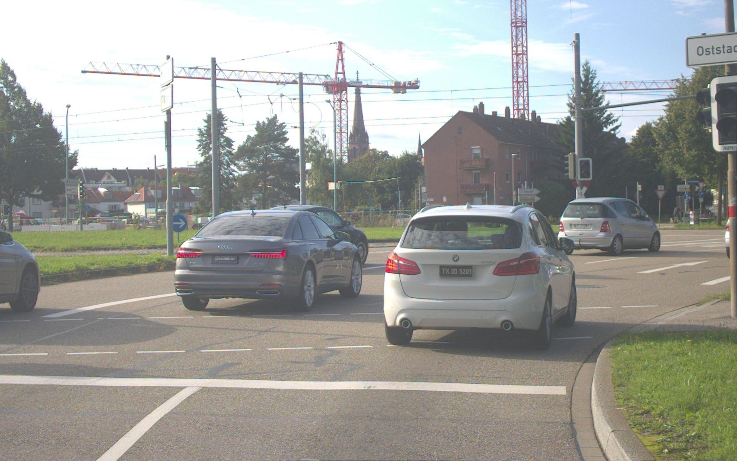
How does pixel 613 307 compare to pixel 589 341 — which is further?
pixel 613 307

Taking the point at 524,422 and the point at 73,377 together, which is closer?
the point at 524,422

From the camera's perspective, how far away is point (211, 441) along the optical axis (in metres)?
8.59

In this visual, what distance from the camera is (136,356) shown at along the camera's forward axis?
13425 mm

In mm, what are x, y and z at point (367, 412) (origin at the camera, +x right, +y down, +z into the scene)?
(15, 1385, 9828)

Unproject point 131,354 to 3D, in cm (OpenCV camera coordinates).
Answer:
(-243, 133, 1362)

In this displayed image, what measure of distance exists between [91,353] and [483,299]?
4099 millimetres

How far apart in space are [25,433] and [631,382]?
4.66 m

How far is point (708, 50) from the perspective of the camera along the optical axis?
17.4 meters

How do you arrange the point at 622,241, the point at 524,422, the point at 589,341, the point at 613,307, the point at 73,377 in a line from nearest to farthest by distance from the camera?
the point at 524,422 → the point at 73,377 → the point at 589,341 → the point at 613,307 → the point at 622,241

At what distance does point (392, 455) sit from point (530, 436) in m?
1.25

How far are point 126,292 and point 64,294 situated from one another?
1075 mm

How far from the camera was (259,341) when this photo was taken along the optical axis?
49.3ft

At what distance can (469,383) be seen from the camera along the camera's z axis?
37.9ft

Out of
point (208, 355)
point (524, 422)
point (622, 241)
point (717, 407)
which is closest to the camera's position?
point (717, 407)

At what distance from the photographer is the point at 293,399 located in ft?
34.6

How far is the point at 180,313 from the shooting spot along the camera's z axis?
18.7 metres

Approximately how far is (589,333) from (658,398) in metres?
6.83

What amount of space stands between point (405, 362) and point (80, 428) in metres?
4.59

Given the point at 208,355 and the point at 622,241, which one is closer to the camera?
the point at 208,355

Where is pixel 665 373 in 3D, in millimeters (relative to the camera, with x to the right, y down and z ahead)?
(2428, 1192, 10655)

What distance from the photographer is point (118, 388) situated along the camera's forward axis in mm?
11095

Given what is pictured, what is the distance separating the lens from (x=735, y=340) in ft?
44.6
